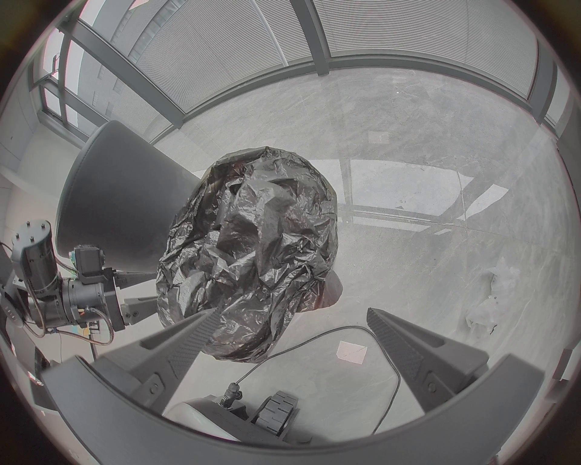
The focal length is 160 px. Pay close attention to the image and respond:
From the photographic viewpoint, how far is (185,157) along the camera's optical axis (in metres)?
0.886

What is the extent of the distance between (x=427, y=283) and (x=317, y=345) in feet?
0.952

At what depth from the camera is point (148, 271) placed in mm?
289

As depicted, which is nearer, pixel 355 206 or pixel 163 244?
pixel 163 244

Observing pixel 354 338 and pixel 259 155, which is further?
pixel 354 338

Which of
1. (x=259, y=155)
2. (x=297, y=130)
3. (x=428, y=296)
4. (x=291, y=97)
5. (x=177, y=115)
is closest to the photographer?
(x=259, y=155)

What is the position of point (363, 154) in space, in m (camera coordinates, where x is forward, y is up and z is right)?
(0.405, 0.232, 0.216)

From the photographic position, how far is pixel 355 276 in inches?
13.35

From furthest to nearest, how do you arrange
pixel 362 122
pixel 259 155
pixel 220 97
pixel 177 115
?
pixel 177 115, pixel 220 97, pixel 362 122, pixel 259 155

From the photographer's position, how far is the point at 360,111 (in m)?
0.454

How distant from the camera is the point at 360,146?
41.7 cm

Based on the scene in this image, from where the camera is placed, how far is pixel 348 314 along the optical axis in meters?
0.318

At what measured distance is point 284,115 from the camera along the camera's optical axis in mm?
602

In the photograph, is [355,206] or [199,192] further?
[355,206]

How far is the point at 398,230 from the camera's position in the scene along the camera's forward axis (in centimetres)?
32.6

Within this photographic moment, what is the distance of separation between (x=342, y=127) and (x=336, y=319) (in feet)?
1.911

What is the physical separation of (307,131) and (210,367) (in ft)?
2.957

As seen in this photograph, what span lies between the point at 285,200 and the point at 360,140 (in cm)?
46.3

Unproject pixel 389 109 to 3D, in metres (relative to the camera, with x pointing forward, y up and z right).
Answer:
(0.410, 0.443, 0.359)

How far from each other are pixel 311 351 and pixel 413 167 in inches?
21.32

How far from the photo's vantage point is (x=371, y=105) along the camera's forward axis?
44.4 cm

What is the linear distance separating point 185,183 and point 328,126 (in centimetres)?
49.7

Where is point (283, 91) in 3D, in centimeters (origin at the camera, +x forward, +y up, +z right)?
(69.0, 79.1, -3.4)
